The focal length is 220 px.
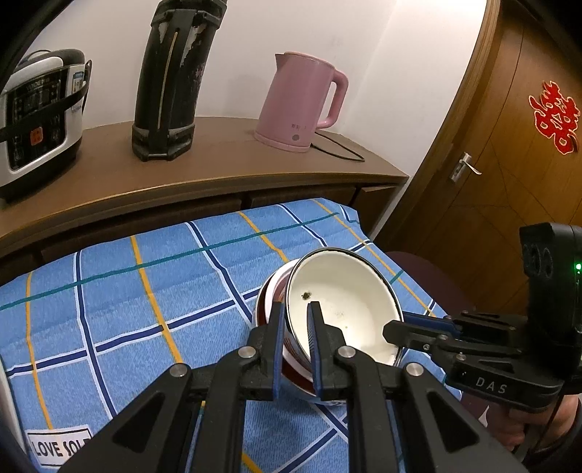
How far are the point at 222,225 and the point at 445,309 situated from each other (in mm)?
648

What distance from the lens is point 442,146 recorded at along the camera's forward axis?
0.62m

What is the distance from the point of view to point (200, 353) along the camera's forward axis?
164 mm

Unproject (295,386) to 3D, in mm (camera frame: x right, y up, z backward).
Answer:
(2, -82, -117)

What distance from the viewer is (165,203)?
0.25m

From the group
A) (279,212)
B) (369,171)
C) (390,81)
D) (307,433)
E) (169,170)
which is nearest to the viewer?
(307,433)

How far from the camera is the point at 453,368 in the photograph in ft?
0.29

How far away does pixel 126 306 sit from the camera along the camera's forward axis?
160mm

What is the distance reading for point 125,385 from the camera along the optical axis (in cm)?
11.4

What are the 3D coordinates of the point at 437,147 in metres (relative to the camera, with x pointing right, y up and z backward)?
(0.538, 0.383, -0.638)

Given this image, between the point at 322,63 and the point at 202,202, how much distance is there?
15.03 inches

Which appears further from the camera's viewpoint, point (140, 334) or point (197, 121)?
point (197, 121)

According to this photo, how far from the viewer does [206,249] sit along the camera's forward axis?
0.25 meters

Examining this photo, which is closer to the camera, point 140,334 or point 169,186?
point 140,334

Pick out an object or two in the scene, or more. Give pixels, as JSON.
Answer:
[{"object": "red paper ornament", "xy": [555, 116]}]

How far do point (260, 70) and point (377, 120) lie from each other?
0.54m

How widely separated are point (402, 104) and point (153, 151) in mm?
892

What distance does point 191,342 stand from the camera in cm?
16.8
